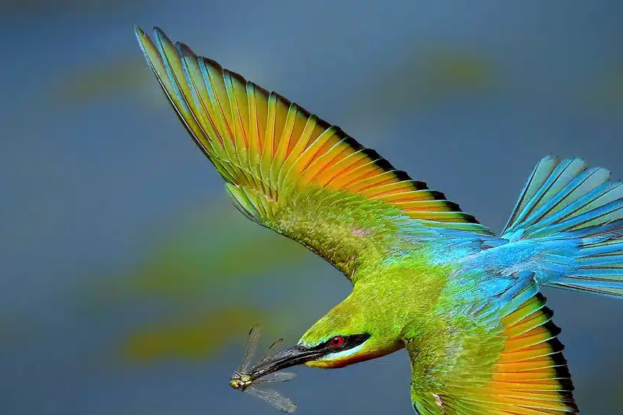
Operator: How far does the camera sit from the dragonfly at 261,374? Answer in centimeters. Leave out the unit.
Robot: 52.9
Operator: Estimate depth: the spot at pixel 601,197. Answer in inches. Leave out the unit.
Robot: 21.7
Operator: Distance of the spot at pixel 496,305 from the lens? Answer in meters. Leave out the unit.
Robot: 0.515
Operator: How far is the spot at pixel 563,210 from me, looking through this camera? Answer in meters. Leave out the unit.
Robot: 0.554
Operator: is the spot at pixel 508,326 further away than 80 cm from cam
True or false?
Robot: false
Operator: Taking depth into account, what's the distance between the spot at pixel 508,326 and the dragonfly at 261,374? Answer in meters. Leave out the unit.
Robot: 0.082
